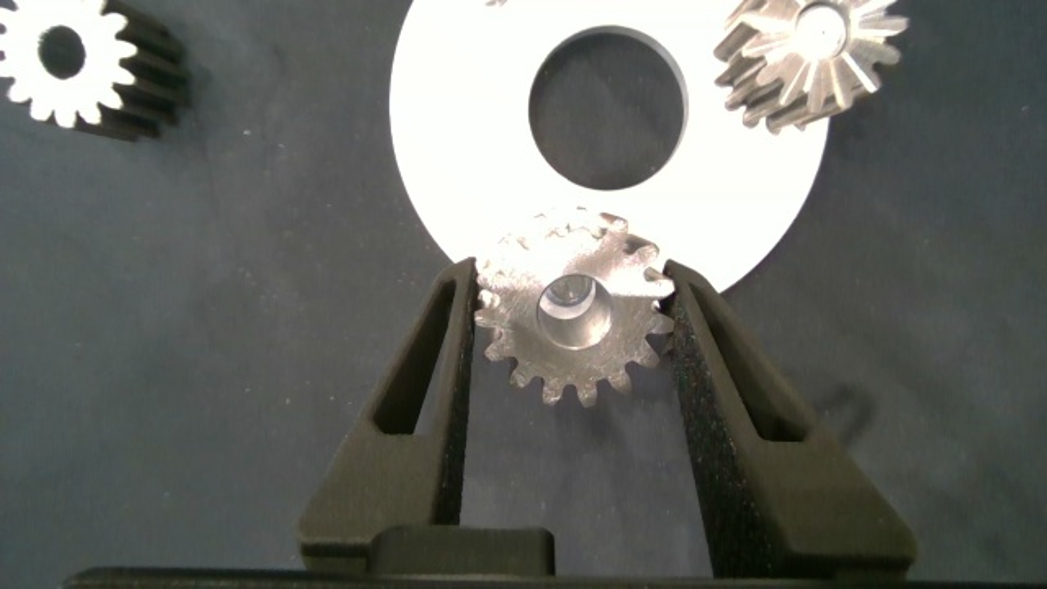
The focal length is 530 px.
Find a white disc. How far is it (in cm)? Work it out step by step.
Location: (714, 210)
Opposite edges: (395, 144), (823, 144)
Size in the image = 823 - 395 = 428 px
Actual size ≈ 13.7 cm
Distance = focal length * actual size / size in the image = 530 * 13.7 / 428 = 17.0 cm
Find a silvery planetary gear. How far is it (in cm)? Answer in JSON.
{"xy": [92, 56], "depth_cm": 15.3}
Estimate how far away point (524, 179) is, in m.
0.171
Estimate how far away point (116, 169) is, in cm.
18.1
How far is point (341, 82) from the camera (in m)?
0.176
